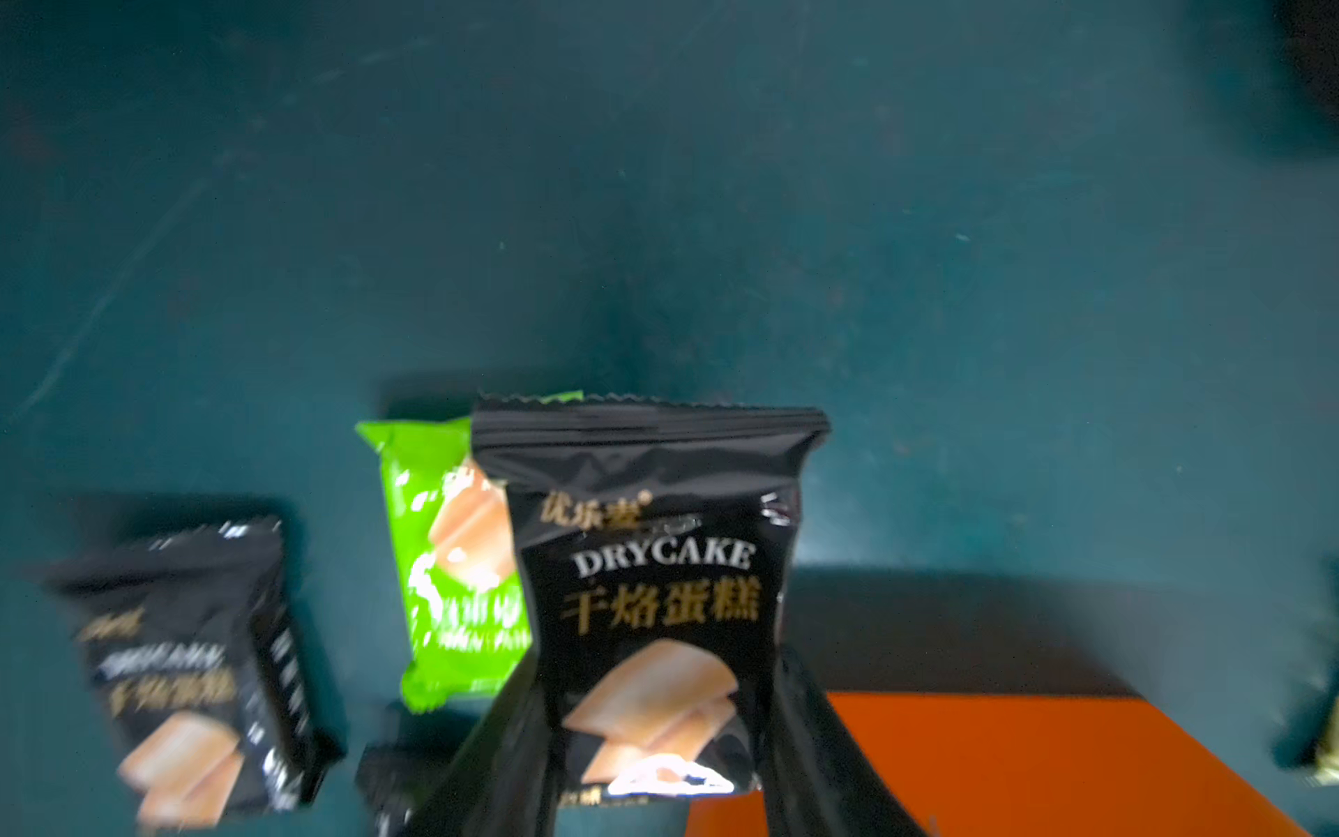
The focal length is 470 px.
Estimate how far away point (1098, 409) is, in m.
0.139
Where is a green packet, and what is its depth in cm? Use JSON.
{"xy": [443, 503], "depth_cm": 11.3}
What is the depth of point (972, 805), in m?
0.128
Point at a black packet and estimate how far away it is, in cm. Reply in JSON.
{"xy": [188, 637], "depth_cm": 11.7}
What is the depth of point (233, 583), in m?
0.117
